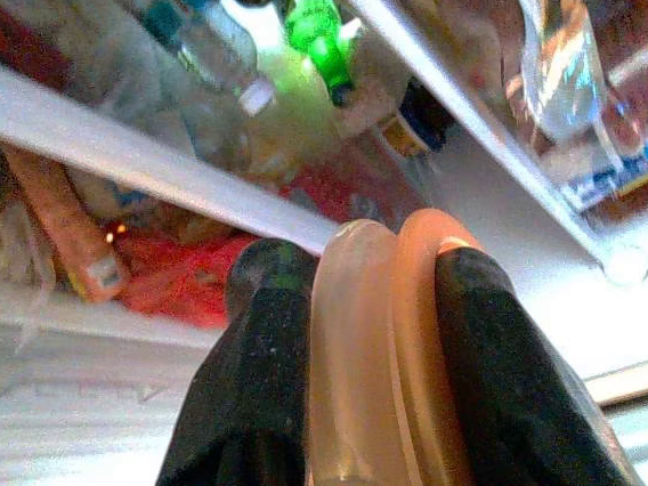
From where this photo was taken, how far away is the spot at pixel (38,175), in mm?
399
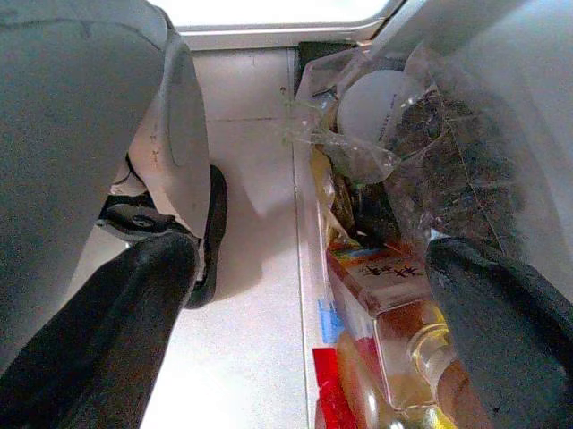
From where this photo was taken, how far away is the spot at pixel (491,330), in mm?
76
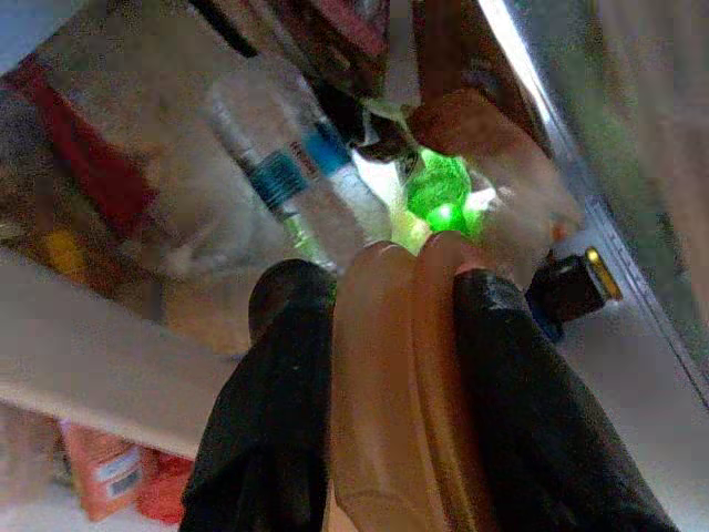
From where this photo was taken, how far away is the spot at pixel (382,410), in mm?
68
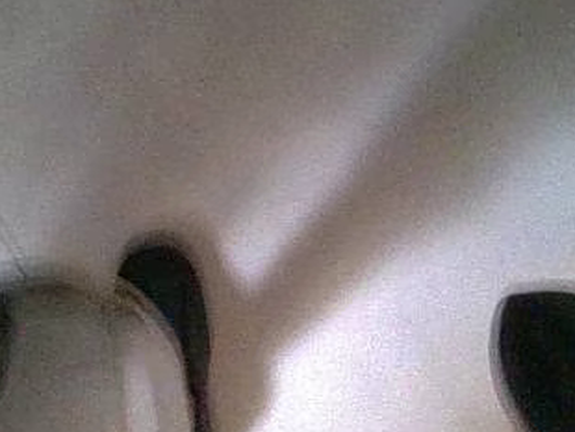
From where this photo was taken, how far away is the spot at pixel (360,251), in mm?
645
